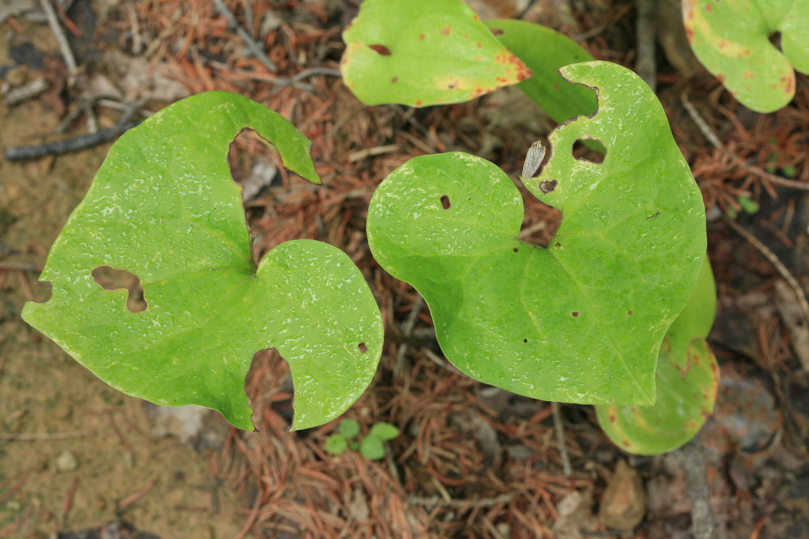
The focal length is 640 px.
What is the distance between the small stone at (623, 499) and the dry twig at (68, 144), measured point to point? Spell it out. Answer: twenty-one centimetres
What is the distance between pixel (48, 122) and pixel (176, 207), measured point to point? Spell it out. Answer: eleven centimetres
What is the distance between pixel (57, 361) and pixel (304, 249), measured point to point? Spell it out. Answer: twelve centimetres
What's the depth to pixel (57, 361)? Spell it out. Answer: twenty centimetres
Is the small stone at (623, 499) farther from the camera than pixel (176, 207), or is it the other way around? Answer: the small stone at (623, 499)
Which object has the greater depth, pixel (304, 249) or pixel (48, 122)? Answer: pixel (48, 122)
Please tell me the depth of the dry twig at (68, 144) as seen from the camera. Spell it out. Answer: twenty-one centimetres
